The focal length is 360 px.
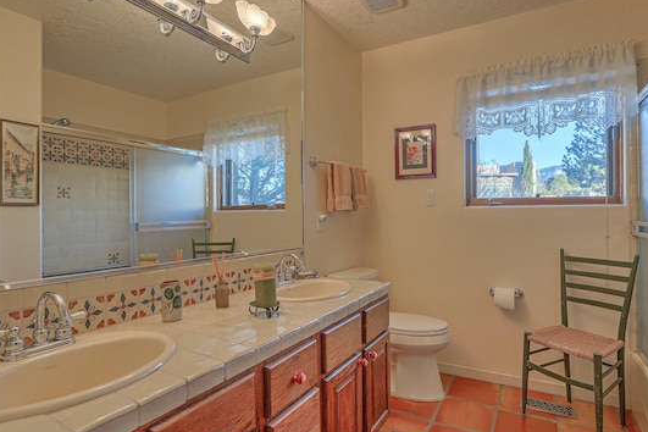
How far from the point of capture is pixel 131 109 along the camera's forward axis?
135 cm

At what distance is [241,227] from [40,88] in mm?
914

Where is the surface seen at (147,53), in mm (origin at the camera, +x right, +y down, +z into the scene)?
(-675, -624, 1405)

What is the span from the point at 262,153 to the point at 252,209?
1.04 ft

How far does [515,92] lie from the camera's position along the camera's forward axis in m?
2.22

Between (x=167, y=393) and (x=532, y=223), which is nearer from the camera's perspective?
(x=167, y=393)

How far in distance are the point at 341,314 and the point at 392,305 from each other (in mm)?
1406

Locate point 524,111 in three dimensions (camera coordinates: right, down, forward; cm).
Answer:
(126, -66, 221)

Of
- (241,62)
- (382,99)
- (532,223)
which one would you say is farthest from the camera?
(382,99)

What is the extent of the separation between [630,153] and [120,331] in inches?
104

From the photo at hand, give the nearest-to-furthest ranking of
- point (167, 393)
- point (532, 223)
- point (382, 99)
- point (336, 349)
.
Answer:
point (167, 393), point (336, 349), point (532, 223), point (382, 99)

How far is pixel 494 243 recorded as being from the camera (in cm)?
234

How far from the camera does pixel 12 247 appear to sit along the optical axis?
105 centimetres

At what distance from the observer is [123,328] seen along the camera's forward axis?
1.18 meters

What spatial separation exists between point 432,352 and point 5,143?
2.13 m

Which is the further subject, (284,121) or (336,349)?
(284,121)

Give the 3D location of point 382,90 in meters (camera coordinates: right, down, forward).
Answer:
(0.46, -0.97, 2.75)

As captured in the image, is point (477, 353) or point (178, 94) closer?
point (178, 94)

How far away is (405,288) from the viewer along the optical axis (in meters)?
2.66

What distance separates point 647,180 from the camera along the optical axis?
185 centimetres

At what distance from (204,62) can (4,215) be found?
3.20 ft

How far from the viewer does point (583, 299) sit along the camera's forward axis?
6.77 ft

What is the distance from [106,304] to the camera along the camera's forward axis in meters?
1.20
